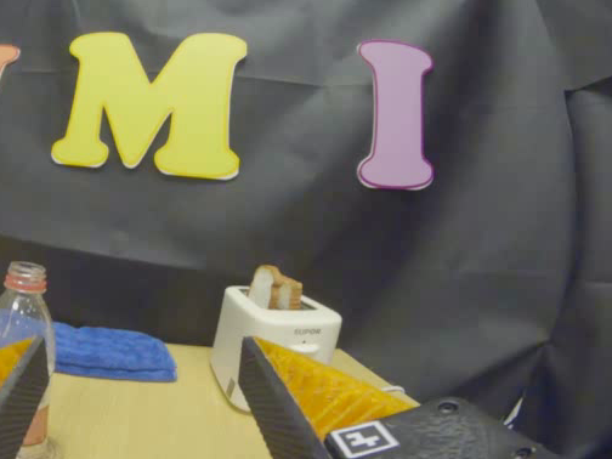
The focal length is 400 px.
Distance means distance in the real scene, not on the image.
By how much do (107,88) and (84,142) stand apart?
0.438 ft

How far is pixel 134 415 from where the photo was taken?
41.4 centimetres

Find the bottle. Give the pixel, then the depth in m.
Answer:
[15, 309], 0.215 m

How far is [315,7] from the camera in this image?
688mm

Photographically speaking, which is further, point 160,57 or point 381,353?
point 381,353

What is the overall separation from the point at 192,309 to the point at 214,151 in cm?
33.0

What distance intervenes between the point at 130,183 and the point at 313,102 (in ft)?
1.231

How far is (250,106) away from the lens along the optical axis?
26.23 inches

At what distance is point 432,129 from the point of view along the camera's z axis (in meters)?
0.677

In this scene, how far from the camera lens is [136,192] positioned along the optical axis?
2.124 ft

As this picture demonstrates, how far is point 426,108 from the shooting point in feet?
2.202

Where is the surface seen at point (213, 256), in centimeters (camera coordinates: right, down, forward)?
(-16.1, 5.5, 67.4)

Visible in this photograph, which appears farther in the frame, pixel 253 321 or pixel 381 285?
pixel 381 285

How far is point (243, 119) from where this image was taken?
66.6cm

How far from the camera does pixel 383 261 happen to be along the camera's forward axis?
2.355 ft

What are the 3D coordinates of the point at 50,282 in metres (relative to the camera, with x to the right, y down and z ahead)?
(-0.470, 0.133, 0.624)

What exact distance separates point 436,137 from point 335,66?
0.240 m

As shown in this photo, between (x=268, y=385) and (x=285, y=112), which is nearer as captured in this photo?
(x=268, y=385)
